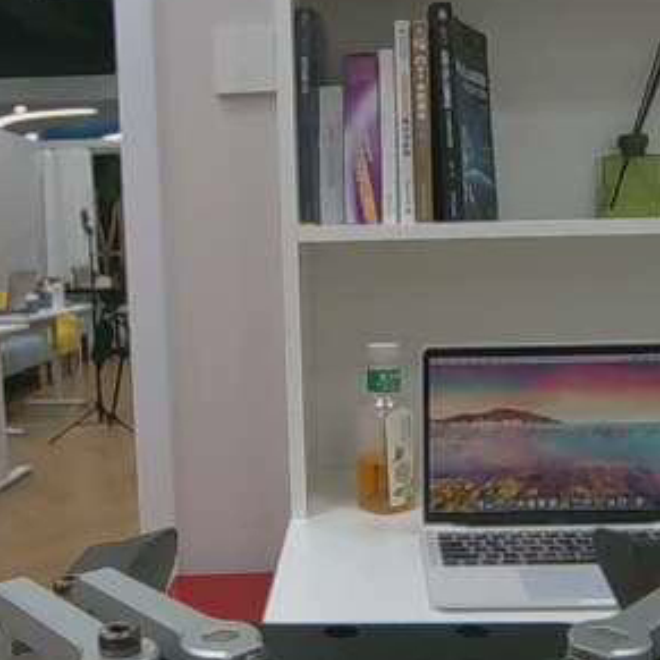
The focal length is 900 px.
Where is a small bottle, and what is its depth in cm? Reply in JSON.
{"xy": [386, 425], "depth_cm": 105.7}
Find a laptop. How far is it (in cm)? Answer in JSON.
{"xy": [552, 443], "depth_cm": 96.3}
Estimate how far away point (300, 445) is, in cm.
105.5
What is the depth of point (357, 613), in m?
0.791
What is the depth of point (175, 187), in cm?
126.9
